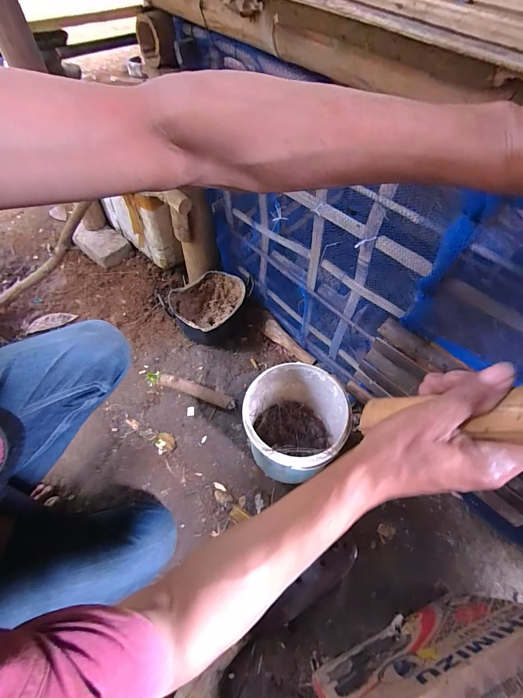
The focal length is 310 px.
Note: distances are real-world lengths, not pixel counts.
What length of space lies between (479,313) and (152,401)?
659 millimetres

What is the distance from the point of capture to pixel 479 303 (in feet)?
1.33

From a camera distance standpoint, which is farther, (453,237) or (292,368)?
(292,368)

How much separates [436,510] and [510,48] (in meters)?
0.70

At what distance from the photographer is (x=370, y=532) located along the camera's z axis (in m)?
0.63

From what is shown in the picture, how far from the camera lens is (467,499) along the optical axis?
633 millimetres

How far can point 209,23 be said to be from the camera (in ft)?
1.38

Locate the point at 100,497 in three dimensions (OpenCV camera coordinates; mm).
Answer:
(-322, 296, 628)

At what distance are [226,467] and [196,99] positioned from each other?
2.040 feet

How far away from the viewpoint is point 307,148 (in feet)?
0.66

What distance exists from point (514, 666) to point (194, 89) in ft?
1.97

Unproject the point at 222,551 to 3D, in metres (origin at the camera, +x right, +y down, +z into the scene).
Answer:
(-0.034, 0.175, 0.272)

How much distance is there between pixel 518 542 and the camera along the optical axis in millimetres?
588

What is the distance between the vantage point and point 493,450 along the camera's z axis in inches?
7.39

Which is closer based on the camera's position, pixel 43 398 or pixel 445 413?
pixel 445 413

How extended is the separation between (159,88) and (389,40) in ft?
0.63

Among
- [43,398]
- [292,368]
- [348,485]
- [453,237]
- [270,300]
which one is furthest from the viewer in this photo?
[270,300]

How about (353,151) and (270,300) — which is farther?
(270,300)

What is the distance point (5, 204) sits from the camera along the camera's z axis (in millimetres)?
188

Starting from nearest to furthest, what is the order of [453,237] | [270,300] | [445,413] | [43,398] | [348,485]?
1. [445,413]
2. [348,485]
3. [453,237]
4. [43,398]
5. [270,300]

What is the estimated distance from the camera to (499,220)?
33.6 centimetres

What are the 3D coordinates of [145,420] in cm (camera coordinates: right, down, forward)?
(-26.7, 16.3, 72.1)

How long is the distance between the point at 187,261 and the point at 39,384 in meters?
0.52
